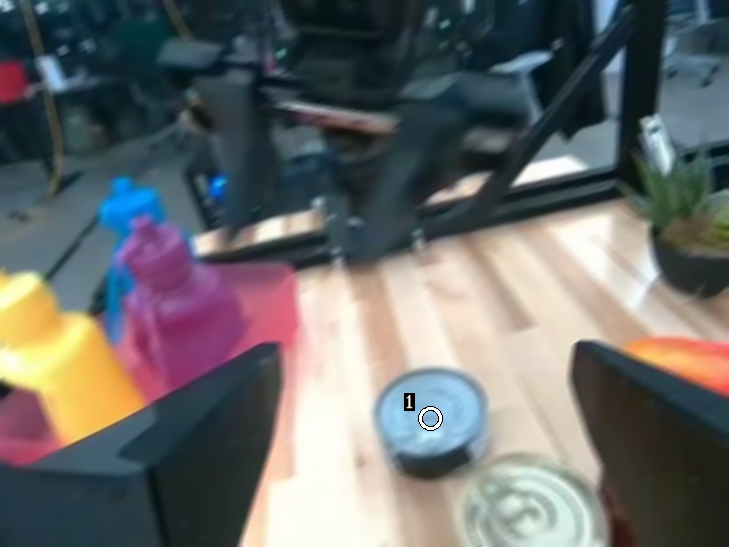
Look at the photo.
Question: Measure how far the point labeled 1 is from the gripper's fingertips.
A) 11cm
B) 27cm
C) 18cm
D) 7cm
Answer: B)

